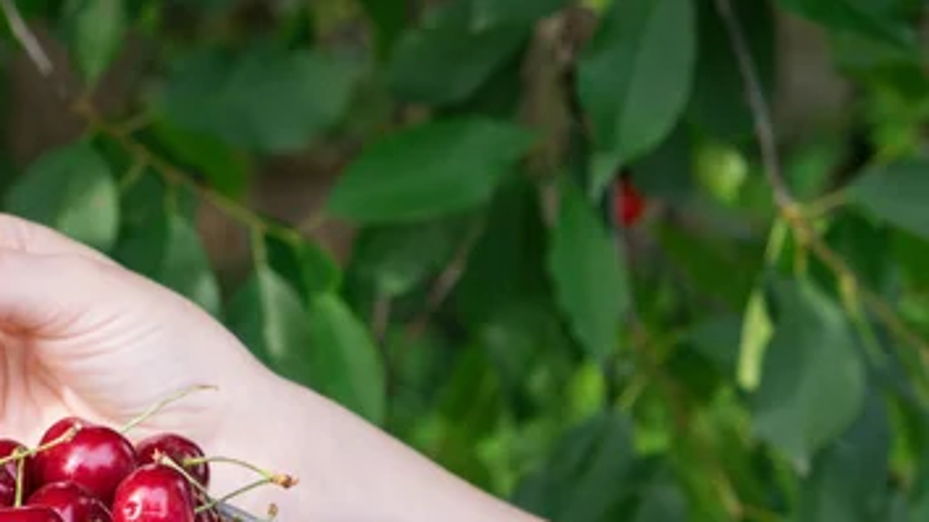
Operator: I'd like the distance from the camera to the red cherry at (85, 457). No need to be exact. Say it as you would aloud.
Robot: seventy-two centimetres
Operator: Report the depth value at pixel (633, 502). No need to be exact. Say it as you would aloud.
Robot: one hundred two centimetres
Operator: How far off is pixel (156, 504) from whoever took this picture? No need to be exact. Say it as you would aloud.
Robot: sixty-eight centimetres
Operator: I'd like to know which is nearer the camera: pixel (213, 74) or pixel (140, 510).
Robot: pixel (140, 510)
Operator: Could you tell me how far apart the red cherry at (85, 457) and pixel (140, 510) really are? No need to be exact. Say it as you would aloud.
Robot: four centimetres
Operator: Measure pixel (156, 504) to pixel (213, 74), straight line. No need to be exact. Say it as you would aloud.
Robot: twenty-eight centimetres
